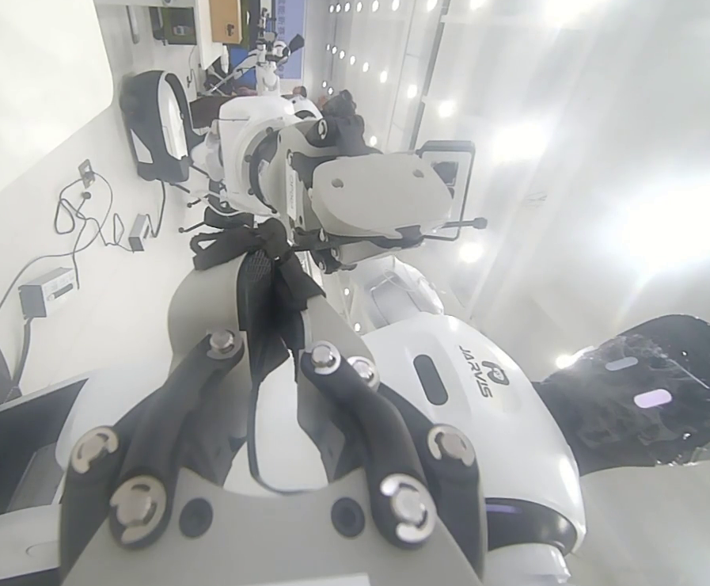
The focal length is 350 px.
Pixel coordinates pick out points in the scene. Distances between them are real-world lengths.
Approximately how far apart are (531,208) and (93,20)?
4822mm

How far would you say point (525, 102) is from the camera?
444.0 cm

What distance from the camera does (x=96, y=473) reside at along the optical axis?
0.202ft

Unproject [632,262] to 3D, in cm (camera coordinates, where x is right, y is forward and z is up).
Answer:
(245.5, 387.8, 32.0)

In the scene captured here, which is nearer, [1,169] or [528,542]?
[1,169]

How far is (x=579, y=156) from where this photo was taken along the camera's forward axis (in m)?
4.086

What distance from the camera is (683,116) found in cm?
338.3

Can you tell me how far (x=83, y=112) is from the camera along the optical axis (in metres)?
0.443

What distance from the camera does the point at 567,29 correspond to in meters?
3.958

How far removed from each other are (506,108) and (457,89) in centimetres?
97.1

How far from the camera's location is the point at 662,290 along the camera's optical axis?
372.2cm

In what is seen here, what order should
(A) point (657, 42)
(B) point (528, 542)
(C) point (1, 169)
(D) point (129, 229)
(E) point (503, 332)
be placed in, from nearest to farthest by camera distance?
(C) point (1, 169) < (B) point (528, 542) < (D) point (129, 229) < (A) point (657, 42) < (E) point (503, 332)

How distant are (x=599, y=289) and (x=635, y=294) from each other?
0.986ft

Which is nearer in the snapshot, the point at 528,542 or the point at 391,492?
the point at 391,492

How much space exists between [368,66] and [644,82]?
14.699 ft

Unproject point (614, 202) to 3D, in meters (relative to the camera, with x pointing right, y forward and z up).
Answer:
(2.369, 3.907, 0.898)

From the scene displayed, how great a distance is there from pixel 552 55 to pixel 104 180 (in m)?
4.622

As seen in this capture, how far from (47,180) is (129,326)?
3.678 ft

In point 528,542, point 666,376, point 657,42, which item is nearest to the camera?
point 528,542

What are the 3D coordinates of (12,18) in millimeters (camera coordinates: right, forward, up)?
(-373, 293, 300)

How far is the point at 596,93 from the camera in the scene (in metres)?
3.861

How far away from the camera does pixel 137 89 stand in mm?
1834

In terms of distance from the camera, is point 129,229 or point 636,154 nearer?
point 129,229
